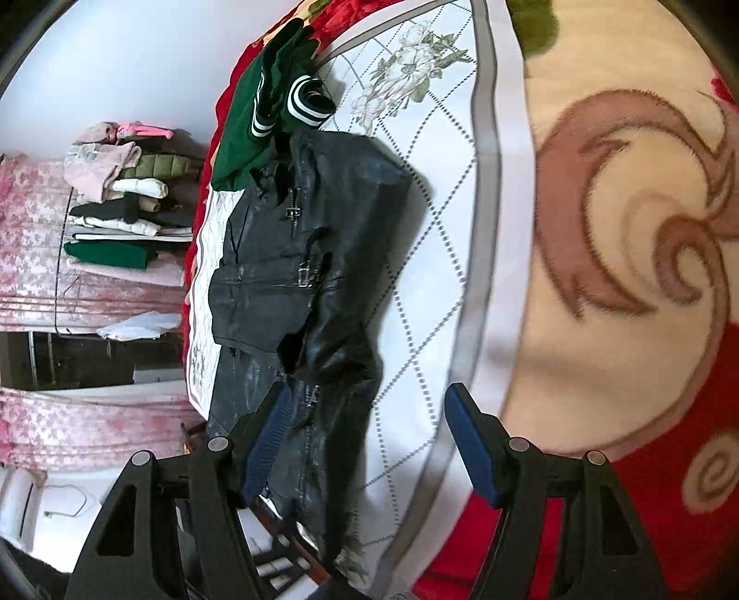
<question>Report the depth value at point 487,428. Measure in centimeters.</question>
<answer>8.1</answer>
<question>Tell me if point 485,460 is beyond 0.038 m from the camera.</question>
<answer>Yep.</answer>
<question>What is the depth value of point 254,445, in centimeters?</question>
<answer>7.3</answer>
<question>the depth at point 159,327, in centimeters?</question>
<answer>171.3</answer>
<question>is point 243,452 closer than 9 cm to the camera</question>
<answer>Yep.</answer>
